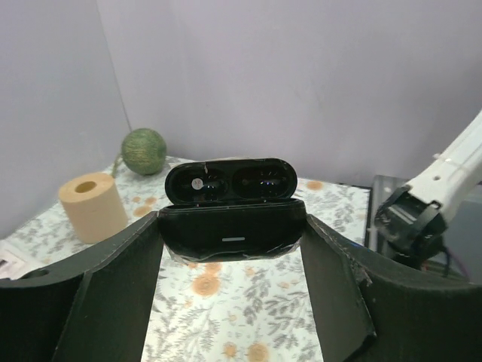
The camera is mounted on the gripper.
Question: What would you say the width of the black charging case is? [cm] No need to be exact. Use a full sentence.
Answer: A gripper closing on the black charging case needs an opening of about 6 cm.

